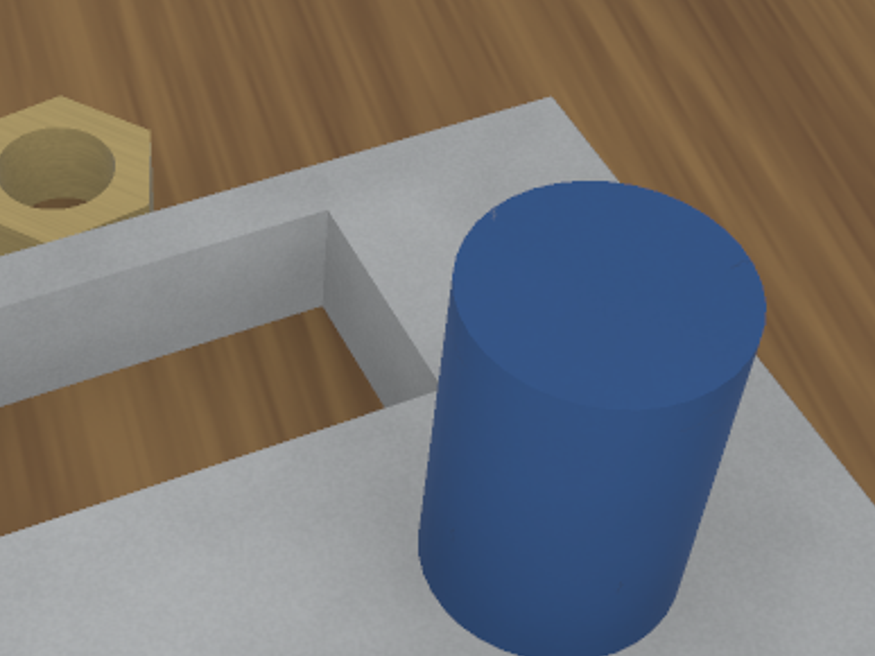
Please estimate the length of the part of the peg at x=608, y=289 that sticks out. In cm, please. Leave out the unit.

5.4

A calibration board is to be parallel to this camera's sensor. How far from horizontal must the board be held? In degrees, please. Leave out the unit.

42

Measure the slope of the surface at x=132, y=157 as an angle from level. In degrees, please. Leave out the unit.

0

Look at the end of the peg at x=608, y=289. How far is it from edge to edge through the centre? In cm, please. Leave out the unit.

3.7

